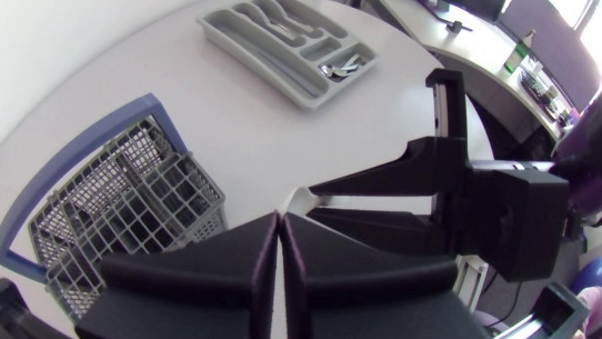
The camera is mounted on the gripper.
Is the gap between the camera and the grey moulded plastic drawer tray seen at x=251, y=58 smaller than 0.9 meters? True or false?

True.

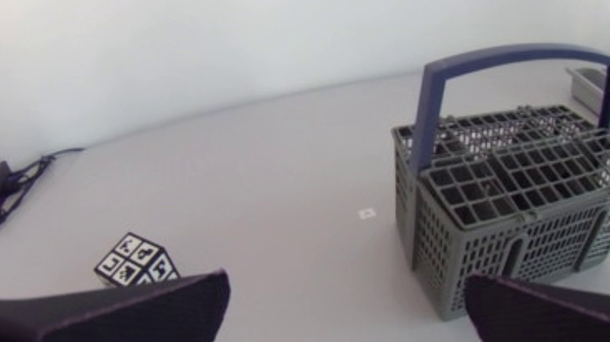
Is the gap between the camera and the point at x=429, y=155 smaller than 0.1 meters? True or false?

False.

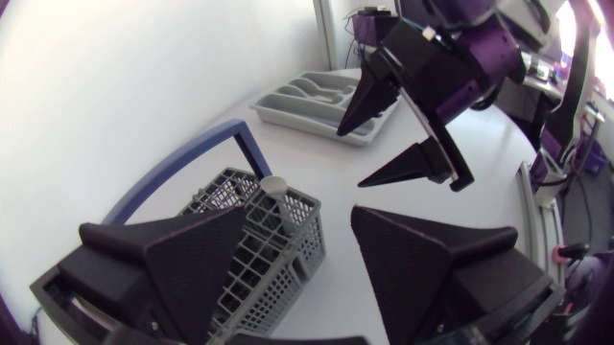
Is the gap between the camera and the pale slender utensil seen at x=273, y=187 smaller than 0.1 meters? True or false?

False.

